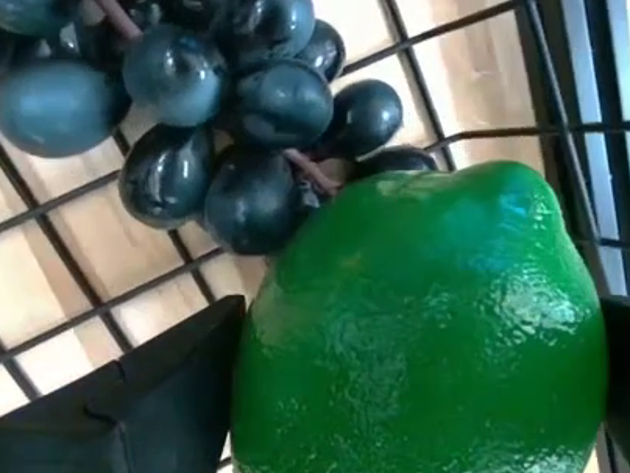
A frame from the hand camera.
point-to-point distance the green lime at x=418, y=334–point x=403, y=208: 0.7 inches
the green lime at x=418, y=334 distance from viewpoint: 2.8 inches
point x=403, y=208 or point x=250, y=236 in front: Point x=403, y=208
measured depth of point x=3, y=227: 4.5 inches
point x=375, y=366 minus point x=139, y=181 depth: -1.0 inches
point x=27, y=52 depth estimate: 3.9 inches
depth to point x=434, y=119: 5.0 inches
